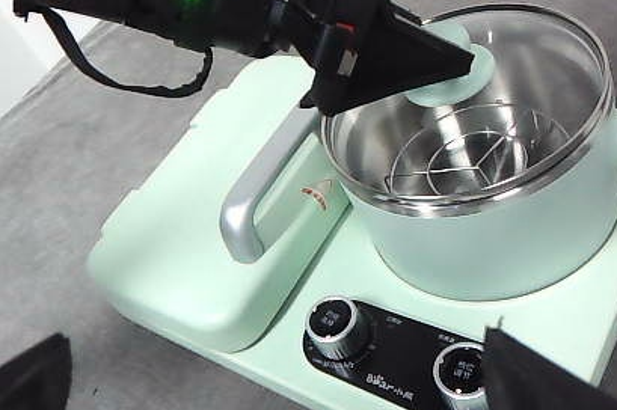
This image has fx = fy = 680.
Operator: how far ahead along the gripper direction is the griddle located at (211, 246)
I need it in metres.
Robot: Approximately 0.315 m
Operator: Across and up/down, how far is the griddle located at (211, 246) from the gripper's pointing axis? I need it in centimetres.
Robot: Left by 4.4 cm, down by 13.1 cm
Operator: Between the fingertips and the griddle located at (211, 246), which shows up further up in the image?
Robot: The griddle located at (211, 246)
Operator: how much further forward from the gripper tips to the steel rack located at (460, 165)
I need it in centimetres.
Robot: Approximately 29.1 cm
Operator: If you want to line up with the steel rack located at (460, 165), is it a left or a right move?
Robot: Right
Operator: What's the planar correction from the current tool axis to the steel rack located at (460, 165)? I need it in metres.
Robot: Right by 0.113 m, down by 0.065 m
